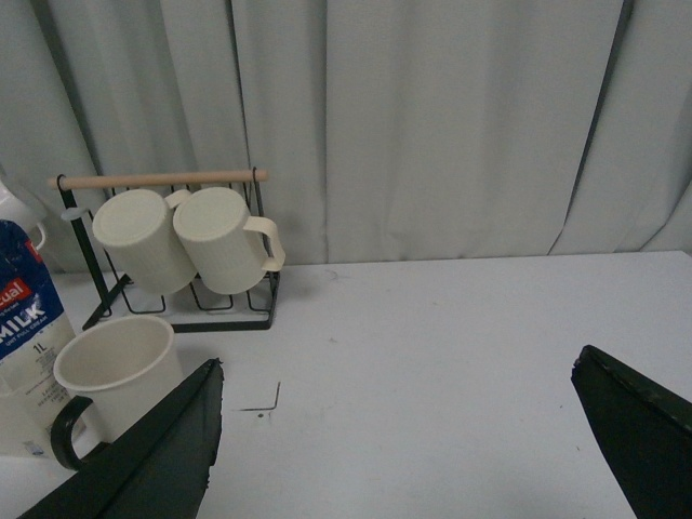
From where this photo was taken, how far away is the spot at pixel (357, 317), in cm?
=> 53.8
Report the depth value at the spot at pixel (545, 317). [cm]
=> 52.9
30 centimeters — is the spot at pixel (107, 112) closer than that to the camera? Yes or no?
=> no
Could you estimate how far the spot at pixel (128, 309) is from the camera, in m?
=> 0.541
